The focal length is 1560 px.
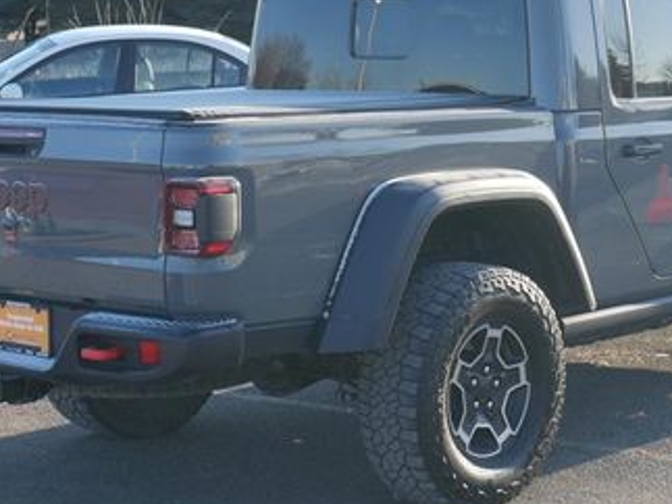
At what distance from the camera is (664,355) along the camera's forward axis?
8116mm

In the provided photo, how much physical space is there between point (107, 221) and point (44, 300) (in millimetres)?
450

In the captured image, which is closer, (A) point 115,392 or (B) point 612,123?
(A) point 115,392

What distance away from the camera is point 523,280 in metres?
5.60

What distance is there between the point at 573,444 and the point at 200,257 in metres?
2.26

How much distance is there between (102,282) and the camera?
200 inches

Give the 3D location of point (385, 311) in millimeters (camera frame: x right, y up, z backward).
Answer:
(164, -194, -5155)

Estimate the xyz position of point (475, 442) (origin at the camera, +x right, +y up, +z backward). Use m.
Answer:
(0.50, -0.68, -5.60)

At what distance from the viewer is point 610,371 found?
25.6 feet

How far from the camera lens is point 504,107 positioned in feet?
19.3

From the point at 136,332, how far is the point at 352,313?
726mm

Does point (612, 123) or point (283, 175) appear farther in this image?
point (612, 123)

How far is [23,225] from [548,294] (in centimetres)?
201

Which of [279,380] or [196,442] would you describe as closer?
[279,380]

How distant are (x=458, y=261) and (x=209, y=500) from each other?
1.28 metres

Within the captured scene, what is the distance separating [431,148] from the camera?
5.42 metres

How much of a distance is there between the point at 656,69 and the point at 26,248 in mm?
2771

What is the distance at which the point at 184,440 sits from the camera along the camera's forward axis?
6.76 meters

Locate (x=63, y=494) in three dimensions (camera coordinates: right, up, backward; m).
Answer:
(-1.02, -0.90, -5.99)

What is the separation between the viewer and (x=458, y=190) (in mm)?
5332

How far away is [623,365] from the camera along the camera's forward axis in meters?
7.93
